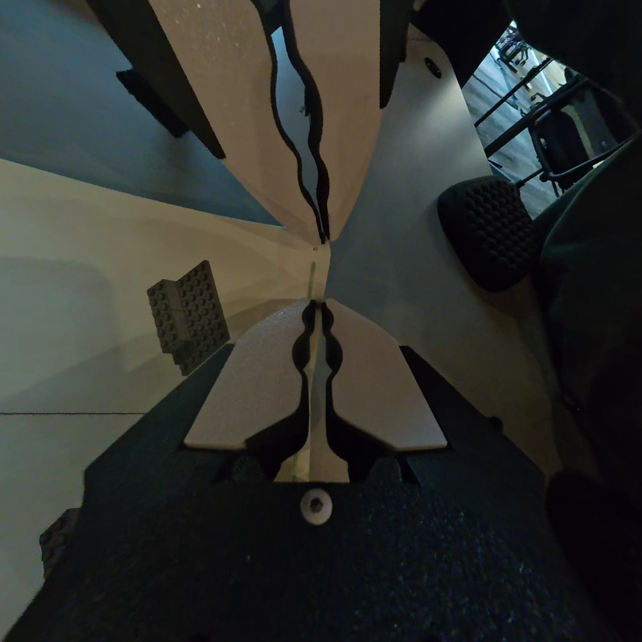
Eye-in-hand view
1. Range to the surface at <229, 108>?
around 8.5 centimeters
2. Determine whether the surface at <640, 17> or the surface at <79, 40> is closer to the camera.
the surface at <79, 40>
3. i need the depth for the surface at <324, 184>
around 11.4 centimeters
4. how about the surface at <29, 56>, is it farther than 6 centimeters from the camera
yep
